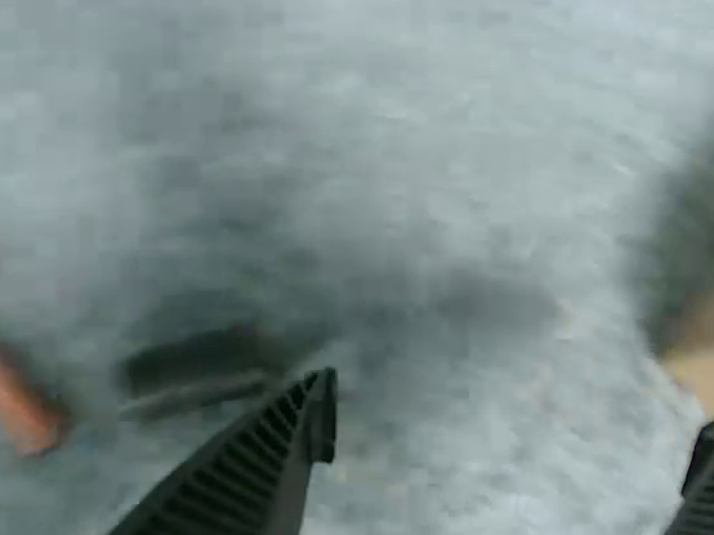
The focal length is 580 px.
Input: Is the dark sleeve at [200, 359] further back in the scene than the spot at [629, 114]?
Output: no
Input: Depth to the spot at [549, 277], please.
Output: 17.9 cm
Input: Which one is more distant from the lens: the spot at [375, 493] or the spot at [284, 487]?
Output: the spot at [375, 493]
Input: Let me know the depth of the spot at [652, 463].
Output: 16.5 cm
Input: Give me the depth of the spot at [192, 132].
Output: 18.0 cm
